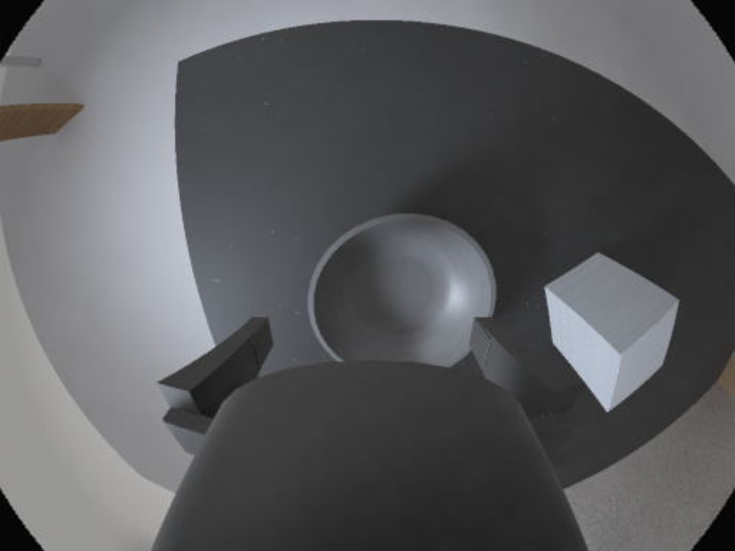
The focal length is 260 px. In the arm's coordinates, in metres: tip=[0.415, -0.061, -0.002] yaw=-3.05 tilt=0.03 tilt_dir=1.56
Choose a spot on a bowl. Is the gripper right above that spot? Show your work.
Bowl: at (401, 292)
Going straight down, the gripper lands at: (371, 282)
Error right in the image ≈ 0.018 m
Error up in the image ≈ -0.007 m
Image right, in the arm's axes = (cos(yaw), sin(yaw)) = (cos(-3.05), sin(-3.05)) = (-0.996, -0.091)
Image up, in the arm's axes = (-sin(yaw), cos(yaw)) = (0.091, -0.996)
Move = error right × image right + error up × image up = 0.018 × (-0.996, -0.091) + (-0.007) × (0.091, -0.996) = (-0.019, 0.005) m
Goal = tip + move = (0.415, -0.061) + (-0.019, 0.005) = (0.396, -0.056) m
Length of the move = √((-0.019)² + 0.005²) = 0.01965 m
Lined up (within 0.02 m)? 0.01965 < 0.02, so yes
